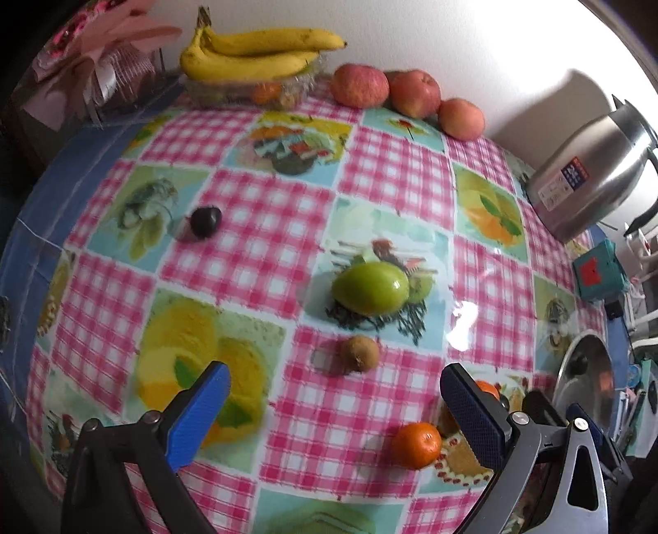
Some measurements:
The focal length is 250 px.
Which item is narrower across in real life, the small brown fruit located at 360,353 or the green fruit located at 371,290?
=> the small brown fruit
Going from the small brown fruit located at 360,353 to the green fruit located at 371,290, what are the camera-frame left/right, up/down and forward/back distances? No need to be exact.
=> right: 7 mm / up: 40 mm / forward: 5 mm
